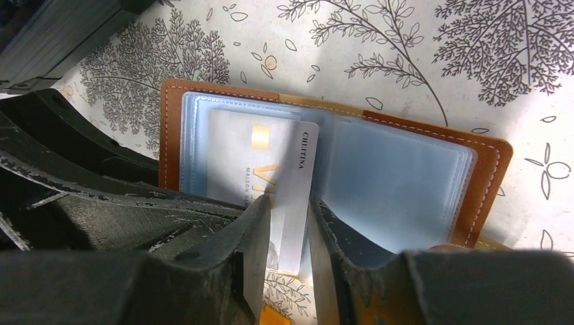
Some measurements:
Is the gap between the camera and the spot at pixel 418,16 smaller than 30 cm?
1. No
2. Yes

2. Yes

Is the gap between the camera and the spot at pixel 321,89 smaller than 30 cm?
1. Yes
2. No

1. Yes

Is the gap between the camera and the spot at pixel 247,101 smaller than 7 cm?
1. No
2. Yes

1. No

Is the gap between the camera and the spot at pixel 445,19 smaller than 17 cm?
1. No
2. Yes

2. Yes

